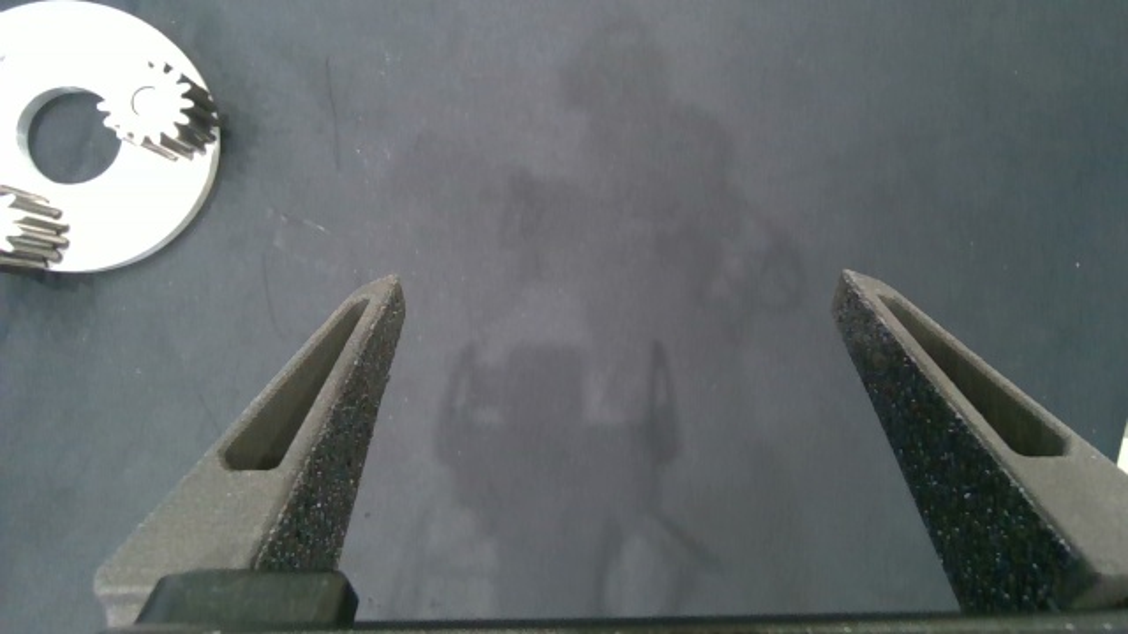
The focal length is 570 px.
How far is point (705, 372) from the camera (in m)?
0.318
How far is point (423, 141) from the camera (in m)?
0.310
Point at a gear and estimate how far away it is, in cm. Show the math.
Pixel: (163, 117)
Edges: (128, 78), (201, 152)
Apparent size = sqrt((201 - 128)^2 + (152 - 78)^2) = 104 px
Physical size ≈ 5.3 cm
Depth = focal length * physical size / apparent size = 570 * 5.3 / 104 = 29.0 cm
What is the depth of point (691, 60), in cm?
32.3
